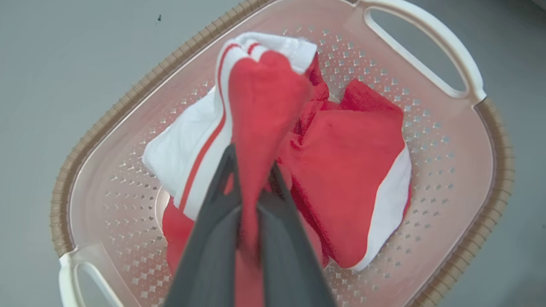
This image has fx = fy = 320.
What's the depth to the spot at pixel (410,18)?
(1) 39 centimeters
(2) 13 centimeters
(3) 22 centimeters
3
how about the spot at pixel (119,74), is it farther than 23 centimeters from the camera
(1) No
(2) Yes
2
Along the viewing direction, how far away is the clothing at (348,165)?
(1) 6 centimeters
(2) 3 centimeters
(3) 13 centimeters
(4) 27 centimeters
4
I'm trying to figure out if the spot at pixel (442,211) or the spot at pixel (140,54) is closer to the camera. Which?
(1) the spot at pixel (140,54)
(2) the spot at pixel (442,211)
2
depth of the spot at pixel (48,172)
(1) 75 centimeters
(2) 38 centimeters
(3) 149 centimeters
2
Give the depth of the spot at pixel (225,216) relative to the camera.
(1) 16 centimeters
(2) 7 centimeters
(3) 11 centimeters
2
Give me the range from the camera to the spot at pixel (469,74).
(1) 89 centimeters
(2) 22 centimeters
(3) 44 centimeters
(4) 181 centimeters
2
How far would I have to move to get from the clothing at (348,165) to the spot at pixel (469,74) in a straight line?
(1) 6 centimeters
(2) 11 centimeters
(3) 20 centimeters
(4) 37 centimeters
2
